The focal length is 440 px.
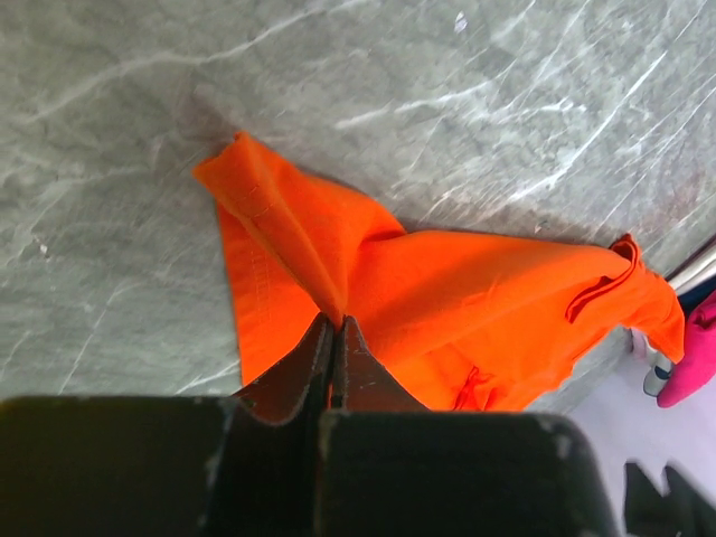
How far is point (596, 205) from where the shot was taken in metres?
0.340

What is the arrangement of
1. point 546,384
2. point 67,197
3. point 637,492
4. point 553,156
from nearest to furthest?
1. point 67,197
2. point 553,156
3. point 546,384
4. point 637,492

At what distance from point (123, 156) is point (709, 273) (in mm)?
663

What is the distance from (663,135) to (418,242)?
0.235 metres

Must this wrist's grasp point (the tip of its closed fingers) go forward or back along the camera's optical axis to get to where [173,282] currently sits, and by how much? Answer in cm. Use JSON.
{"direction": "forward", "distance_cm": 3.4}

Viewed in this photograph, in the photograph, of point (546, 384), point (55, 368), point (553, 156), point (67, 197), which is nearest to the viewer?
point (67, 197)

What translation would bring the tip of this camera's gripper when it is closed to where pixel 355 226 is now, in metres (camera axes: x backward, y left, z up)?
(-0.058, -0.005, 0.039)

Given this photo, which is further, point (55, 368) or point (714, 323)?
point (714, 323)

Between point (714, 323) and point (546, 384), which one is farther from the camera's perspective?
point (714, 323)

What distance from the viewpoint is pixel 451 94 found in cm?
19.8

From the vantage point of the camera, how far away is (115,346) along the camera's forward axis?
18.7 centimetres

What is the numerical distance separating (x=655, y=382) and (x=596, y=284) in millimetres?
375

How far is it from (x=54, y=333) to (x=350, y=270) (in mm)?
128

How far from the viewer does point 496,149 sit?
0.238 m

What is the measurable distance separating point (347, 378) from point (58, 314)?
134mm

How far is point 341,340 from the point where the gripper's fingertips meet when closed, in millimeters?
32

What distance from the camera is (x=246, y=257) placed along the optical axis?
193mm

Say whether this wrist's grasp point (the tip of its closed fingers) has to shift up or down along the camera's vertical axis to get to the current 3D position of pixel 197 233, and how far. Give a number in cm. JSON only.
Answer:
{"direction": "up", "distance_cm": 3.3}

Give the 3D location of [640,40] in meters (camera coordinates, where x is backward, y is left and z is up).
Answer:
(-0.245, -0.161, 0.131)

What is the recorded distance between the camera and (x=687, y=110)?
0.324 metres

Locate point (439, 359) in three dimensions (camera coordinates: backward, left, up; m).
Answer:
(-0.342, -0.065, -0.069)

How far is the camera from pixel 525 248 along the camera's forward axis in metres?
0.304

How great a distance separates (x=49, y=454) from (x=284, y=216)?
13.7cm

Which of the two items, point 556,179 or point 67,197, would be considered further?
point 556,179

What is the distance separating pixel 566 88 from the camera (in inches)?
9.35

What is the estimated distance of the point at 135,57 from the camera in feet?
0.421

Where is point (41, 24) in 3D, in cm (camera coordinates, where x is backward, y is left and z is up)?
(-11.3, 8.2, 6.5)
